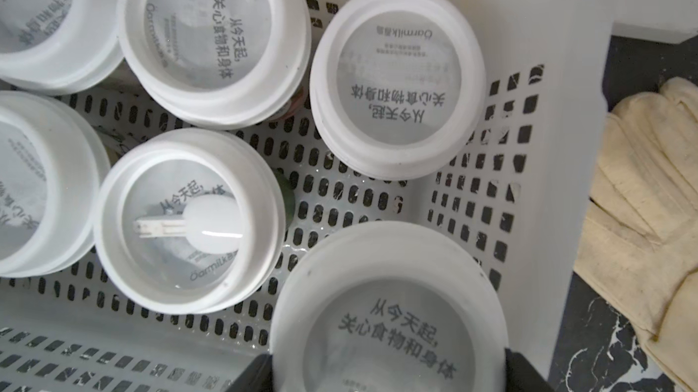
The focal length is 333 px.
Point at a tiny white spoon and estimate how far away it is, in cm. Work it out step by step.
Pixel: (197, 229)
Opposite edges: (138, 229), (240, 222)
Span in pixels = √((240 - 138)² + (229 - 222)²) = 102 px
True span ≈ 4.4 cm
Distance = focal length · true span / span in pixels = 333 · 4.4 / 102 = 14.4 cm
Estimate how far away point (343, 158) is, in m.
0.135
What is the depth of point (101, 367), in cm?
18.7
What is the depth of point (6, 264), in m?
0.130
